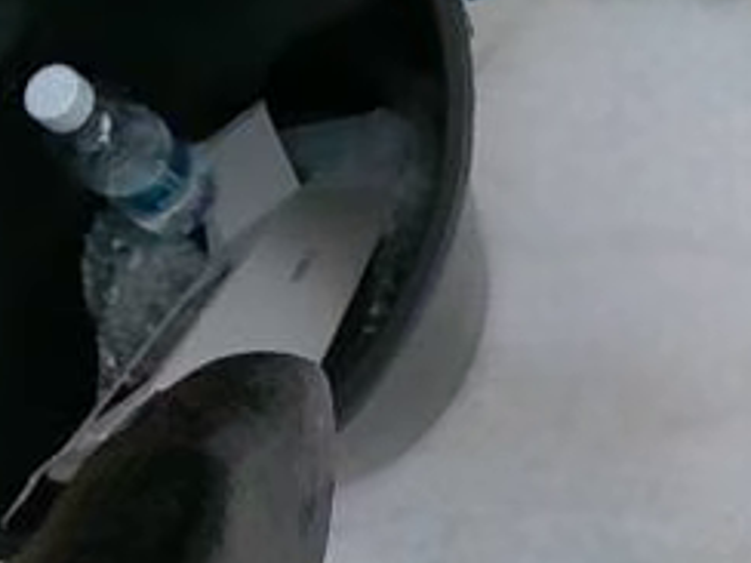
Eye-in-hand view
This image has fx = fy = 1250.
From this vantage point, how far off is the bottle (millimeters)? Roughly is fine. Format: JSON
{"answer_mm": 615}
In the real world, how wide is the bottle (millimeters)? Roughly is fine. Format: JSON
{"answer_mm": 48}
